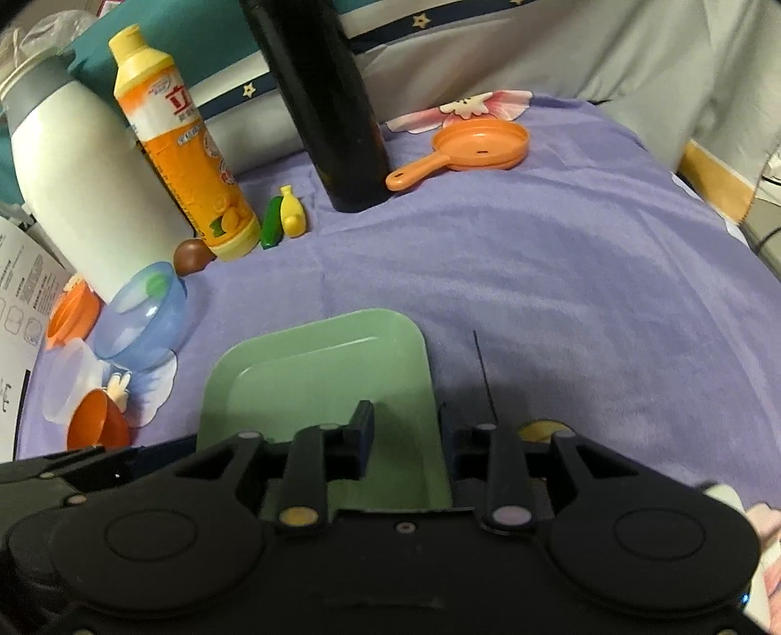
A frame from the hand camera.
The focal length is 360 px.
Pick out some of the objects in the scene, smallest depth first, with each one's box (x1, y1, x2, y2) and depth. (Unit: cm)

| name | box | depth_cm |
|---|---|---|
| orange detergent bottle | [109, 24, 261, 260] | 17.9 |
| green plastic tray | [198, 309, 451, 511] | 18.9 |
| black cylindrical bottle | [240, 0, 390, 212] | 19.7 |
| yellow toy banana | [280, 185, 307, 238] | 29.6 |
| blue plastic bowl | [93, 262, 187, 372] | 30.1 |
| green toy cucumber | [260, 196, 283, 249] | 31.1 |
| brown toy egg | [173, 238, 216, 277] | 31.9 |
| orange toy frying pan | [386, 118, 529, 191] | 32.4 |

